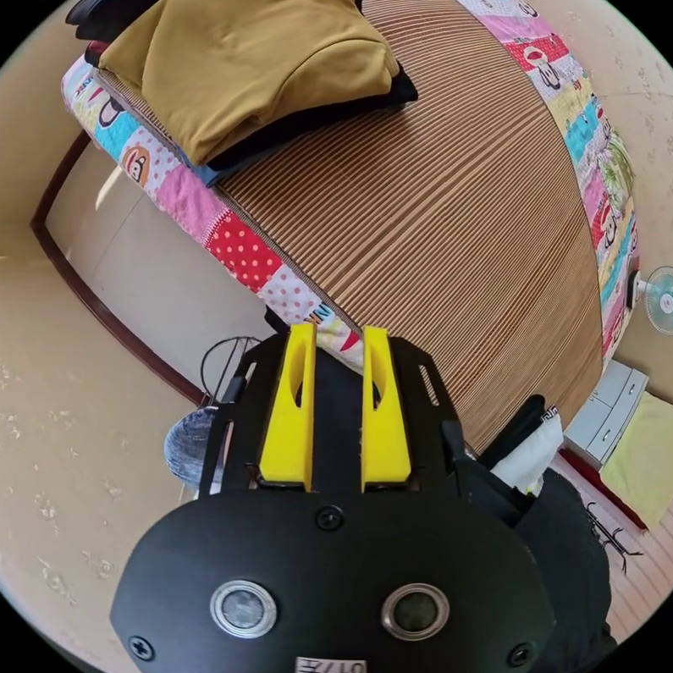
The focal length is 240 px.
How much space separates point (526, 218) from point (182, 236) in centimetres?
99.9

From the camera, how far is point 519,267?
38.6cm

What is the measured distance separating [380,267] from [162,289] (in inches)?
32.52

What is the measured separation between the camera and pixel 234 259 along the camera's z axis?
0.288 m

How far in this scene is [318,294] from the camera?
0.313 metres

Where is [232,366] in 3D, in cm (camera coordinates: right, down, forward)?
(-42.2, 12.4, 91.3)

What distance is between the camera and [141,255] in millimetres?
680

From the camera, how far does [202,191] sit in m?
0.246

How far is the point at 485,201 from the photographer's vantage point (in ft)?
1.050

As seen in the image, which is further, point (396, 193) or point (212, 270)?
point (212, 270)

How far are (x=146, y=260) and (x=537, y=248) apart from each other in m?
1.178

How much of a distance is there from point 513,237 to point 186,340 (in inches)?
41.61

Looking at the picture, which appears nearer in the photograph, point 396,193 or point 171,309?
point 396,193

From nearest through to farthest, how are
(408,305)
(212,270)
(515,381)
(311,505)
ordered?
(311,505) < (408,305) < (515,381) < (212,270)

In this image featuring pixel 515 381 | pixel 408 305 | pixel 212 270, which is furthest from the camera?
pixel 212 270

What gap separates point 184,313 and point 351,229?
0.771 m

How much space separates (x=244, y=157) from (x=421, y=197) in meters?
0.244

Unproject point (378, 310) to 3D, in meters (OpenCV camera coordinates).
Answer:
(0.061, -0.038, 0.339)

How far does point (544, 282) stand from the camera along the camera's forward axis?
411mm

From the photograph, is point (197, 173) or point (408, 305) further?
point (408, 305)

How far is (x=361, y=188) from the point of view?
0.921ft

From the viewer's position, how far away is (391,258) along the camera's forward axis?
1.046ft

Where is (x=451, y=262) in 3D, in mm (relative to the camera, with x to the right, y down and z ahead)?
(183, -117, 344)
